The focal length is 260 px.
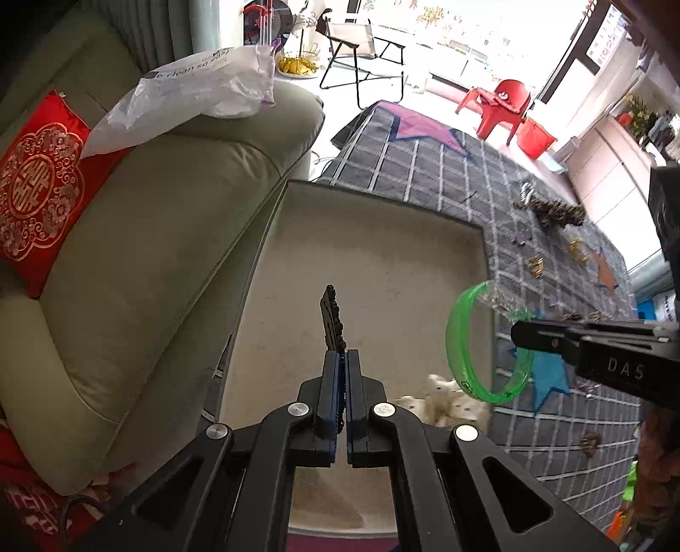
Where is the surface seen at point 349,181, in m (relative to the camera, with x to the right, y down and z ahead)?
(0.008, -0.127, 0.289)

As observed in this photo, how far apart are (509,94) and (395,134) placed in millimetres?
1954

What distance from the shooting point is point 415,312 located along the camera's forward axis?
0.23 metres

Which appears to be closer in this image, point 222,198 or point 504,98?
point 222,198

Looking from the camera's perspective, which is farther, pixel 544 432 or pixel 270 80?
pixel 270 80

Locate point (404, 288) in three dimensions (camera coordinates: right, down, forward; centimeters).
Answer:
(5.7, -0.2, 23.9)

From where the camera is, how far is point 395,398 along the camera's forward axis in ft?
0.65

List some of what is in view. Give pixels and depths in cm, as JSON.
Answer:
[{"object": "black beaded hair clip", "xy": [332, 317], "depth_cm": 14.4}, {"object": "open box", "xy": [383, 221], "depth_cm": 25.8}]

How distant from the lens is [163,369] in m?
0.37

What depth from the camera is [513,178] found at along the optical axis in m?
0.37

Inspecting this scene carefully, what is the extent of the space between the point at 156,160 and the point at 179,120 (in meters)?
0.09

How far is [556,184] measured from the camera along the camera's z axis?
151.3 centimetres

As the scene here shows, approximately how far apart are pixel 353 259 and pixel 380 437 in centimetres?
18.8

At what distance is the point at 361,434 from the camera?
0.07 meters

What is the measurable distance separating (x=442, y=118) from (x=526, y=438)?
6.412 ft

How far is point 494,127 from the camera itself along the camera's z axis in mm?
1373

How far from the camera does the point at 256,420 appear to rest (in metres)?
0.17

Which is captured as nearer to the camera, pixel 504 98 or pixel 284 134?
pixel 284 134
